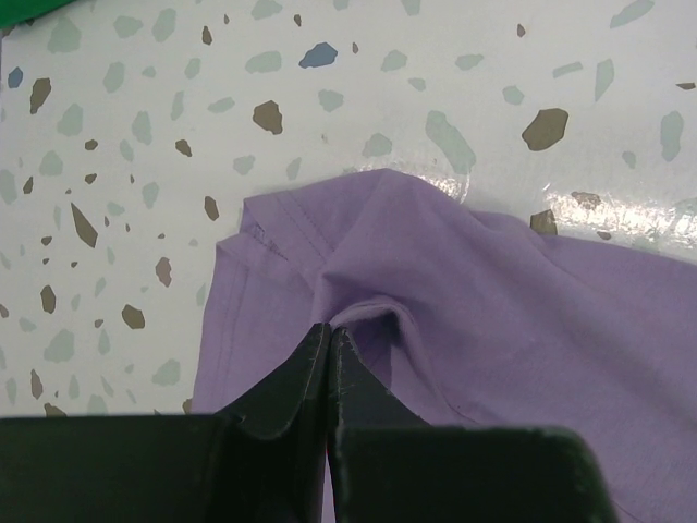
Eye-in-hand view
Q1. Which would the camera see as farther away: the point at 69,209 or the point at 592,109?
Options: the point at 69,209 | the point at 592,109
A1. the point at 69,209

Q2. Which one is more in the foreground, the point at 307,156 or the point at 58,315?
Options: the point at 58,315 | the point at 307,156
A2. the point at 307,156

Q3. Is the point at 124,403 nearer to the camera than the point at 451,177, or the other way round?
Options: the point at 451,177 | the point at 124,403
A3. the point at 451,177

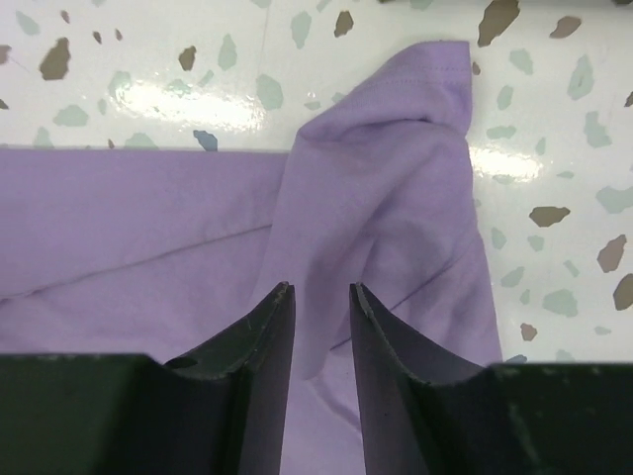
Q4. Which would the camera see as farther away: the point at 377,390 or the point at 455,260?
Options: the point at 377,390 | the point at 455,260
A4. the point at 455,260

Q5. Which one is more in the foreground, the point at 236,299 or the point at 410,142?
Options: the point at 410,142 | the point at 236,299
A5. the point at 410,142

